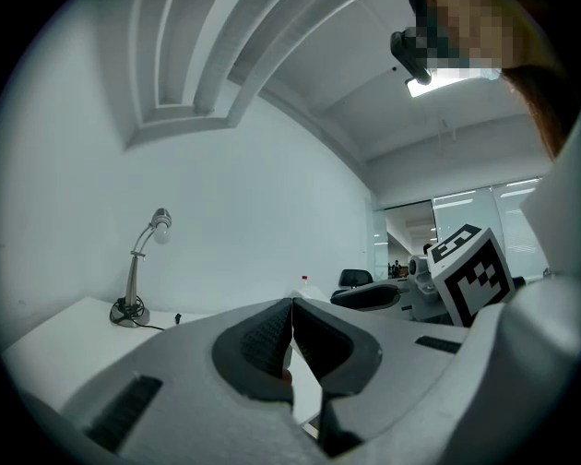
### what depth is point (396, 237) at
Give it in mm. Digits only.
3594

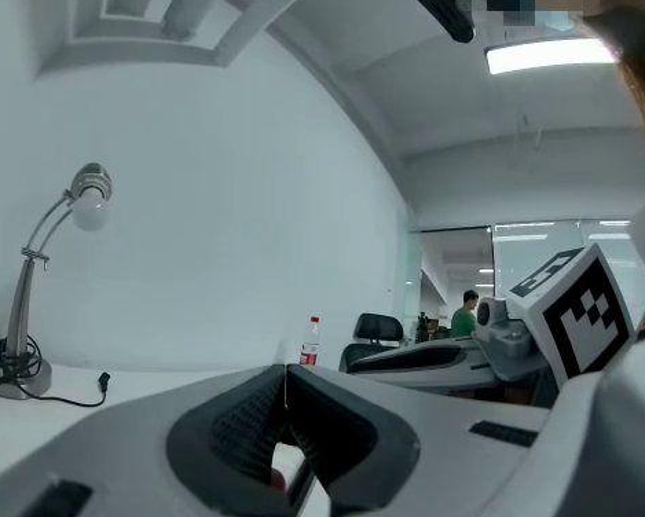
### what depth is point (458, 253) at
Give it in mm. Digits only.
4696

